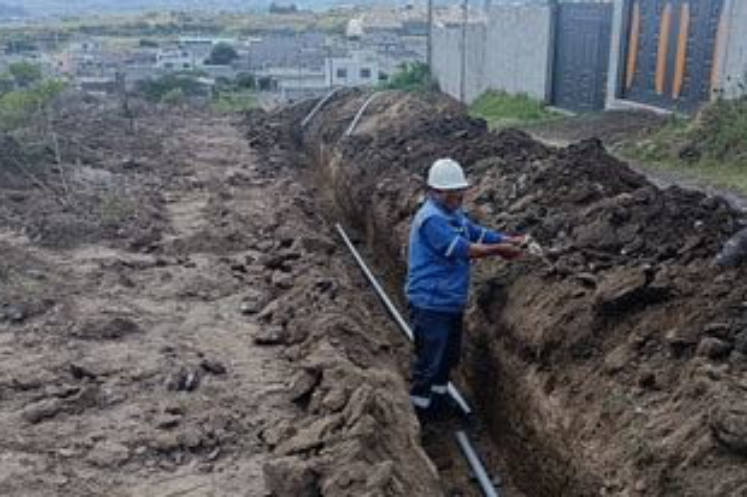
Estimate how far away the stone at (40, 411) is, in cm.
557.0
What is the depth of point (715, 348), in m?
5.25
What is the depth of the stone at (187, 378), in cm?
612.9
